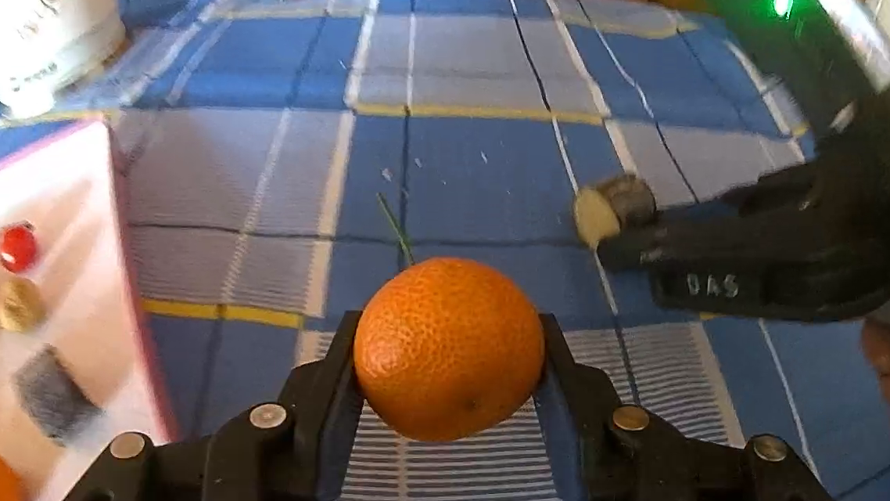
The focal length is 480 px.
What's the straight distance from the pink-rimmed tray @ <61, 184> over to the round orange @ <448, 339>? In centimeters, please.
27.8 cm
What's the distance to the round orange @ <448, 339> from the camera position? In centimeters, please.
8.9 cm
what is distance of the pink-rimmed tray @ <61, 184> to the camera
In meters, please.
0.226 m
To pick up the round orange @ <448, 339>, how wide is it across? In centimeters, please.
3.9 cm
